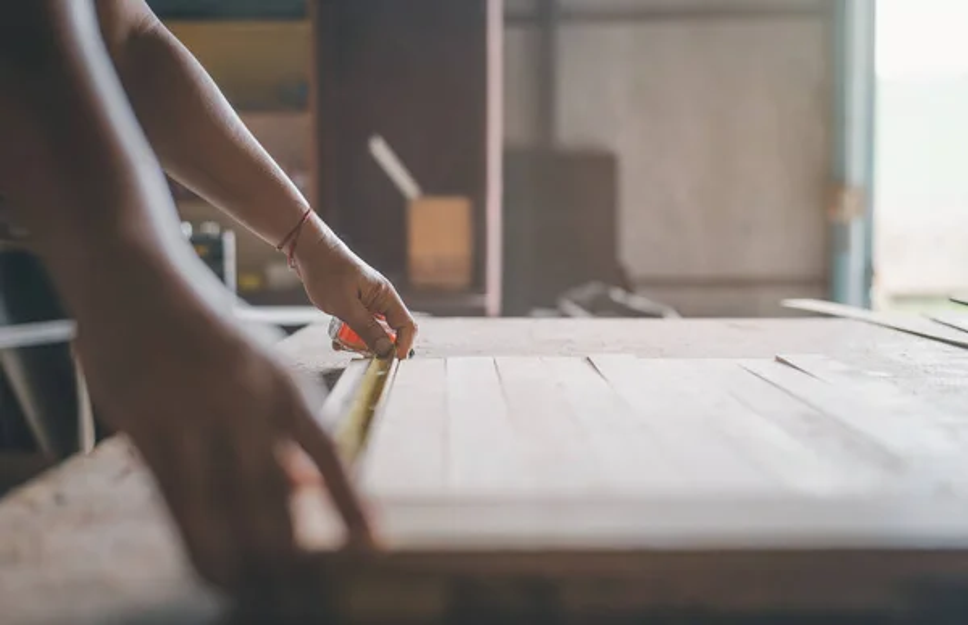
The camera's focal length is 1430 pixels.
> What's the span of the red string bracelet along its longest direction?
Approximately 0.06 m.
> How far is the red string bracelet from me, looking through this camera?
1.61 m or so.
> From where this photo was taken, how far away is the measuring tape?
1.23 m or so.
